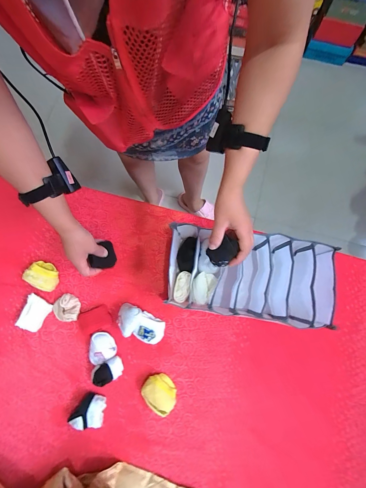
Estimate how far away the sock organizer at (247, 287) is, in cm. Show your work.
Opposite edges: (167, 270), (335, 289)
Physical span ≈ 39.3 cm
Span in pixels = √((335 − 167)² + (289 − 270)²) = 169 px
Focal length ≈ 230 px
Depth = focal length × physical span / span in pixels = 230 × 39.3 / 169 = 53.5 cm
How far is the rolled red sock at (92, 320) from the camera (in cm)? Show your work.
Opposite edges: (79, 326), (110, 314)
Physical span ≈ 8.3 cm
Span in pixels = √((110 − 79)² + (326 − 314)²) = 33 px
Depth = focal length × physical span / span in pixels = 230 × 8.3 / 33 = 57.8 cm
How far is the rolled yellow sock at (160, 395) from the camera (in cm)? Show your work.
Opposite edges: (162, 373), (162, 417)
Physical span ≈ 10.2 cm
Span in pixels = 417 − 373 = 44 px
Depth = focal length × physical span / span in pixels = 230 × 10.2 / 44 = 53.3 cm
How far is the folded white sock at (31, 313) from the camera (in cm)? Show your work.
Opposite edges: (39, 296), (23, 329)
Physical span ≈ 9.1 cm
Span in pixels = √((39 − 23)² + (329 − 296)²) = 37 px
Depth = focal length × physical span / span in pixels = 230 × 9.1 / 37 = 56.6 cm
